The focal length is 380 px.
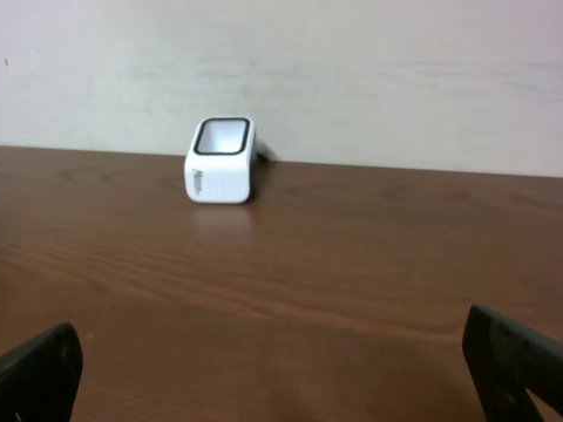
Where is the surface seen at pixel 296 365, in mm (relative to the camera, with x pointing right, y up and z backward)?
(11, -118, -291)

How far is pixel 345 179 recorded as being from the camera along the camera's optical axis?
564 mm

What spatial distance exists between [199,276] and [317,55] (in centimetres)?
35.2

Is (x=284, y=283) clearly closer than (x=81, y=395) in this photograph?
No

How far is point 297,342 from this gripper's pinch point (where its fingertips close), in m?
0.226

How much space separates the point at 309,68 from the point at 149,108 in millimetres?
282

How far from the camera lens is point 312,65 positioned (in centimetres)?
54.7

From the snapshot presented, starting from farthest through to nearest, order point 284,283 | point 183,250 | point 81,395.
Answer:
1. point 183,250
2. point 284,283
3. point 81,395

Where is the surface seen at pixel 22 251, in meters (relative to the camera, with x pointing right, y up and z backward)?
(-0.302, -0.047, -0.426)

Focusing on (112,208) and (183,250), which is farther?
(112,208)

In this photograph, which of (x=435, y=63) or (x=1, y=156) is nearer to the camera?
(x=435, y=63)

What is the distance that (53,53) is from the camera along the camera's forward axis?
2.069ft

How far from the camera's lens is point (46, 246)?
0.435m

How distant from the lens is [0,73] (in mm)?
674

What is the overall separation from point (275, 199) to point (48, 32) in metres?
0.486

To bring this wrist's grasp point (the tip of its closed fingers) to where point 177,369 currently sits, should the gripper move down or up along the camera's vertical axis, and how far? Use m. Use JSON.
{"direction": "down", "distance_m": 0.088}

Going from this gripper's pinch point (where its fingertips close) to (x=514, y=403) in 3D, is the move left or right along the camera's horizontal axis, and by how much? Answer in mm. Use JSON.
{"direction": "right", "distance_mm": 55}

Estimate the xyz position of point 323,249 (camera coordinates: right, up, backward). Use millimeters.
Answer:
(45, -42, -418)

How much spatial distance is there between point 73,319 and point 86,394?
8.7 cm

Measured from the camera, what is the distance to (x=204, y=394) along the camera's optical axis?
270 millimetres

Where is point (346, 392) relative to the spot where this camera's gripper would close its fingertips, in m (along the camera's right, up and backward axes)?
(0.051, -0.094, -0.176)

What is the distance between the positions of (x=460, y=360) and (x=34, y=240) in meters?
0.467

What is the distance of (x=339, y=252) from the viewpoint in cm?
41.3

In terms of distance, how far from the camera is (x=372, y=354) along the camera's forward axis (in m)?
0.297

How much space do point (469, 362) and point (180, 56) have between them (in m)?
0.599

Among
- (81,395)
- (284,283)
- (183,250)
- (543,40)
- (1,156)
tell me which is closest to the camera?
(81,395)

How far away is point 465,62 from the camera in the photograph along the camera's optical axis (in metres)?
0.504
